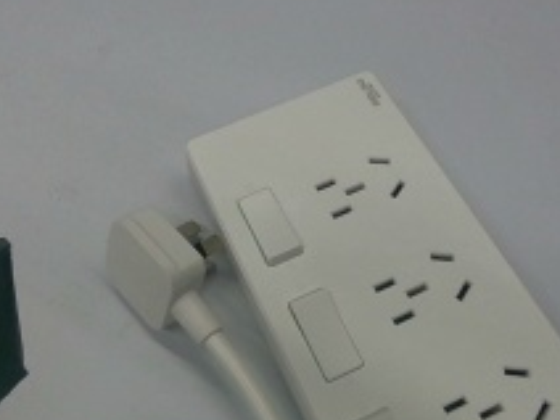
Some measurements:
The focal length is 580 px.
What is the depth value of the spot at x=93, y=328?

Somewhere near 21.7 centimetres.

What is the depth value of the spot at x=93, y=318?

Somewhere near 21.9 centimetres.

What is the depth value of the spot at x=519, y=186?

Somewhere near 24.6 centimetres.

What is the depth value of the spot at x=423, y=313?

Somewhere near 19.5 centimetres.

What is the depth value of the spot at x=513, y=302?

Somewhere near 19.7 centimetres.

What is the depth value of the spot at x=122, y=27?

Somewhere near 28.8 centimetres.

